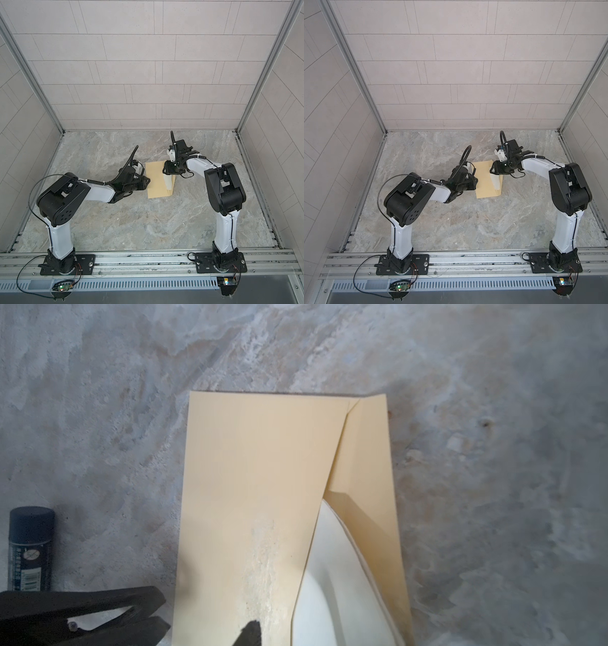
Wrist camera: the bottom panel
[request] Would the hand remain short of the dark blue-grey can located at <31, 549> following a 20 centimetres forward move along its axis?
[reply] no
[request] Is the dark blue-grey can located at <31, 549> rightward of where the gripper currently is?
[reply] no
